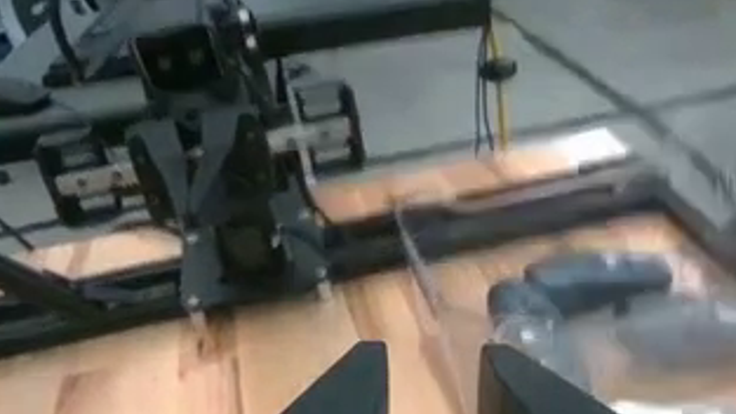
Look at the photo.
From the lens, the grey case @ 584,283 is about 540 millimeters away.
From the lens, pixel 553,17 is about 4272 millimeters away.
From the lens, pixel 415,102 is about 3394 millimeters away.
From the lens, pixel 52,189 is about 440 millimeters away.
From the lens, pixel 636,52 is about 3610 millimeters away.
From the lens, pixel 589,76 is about 3453 millimeters away.
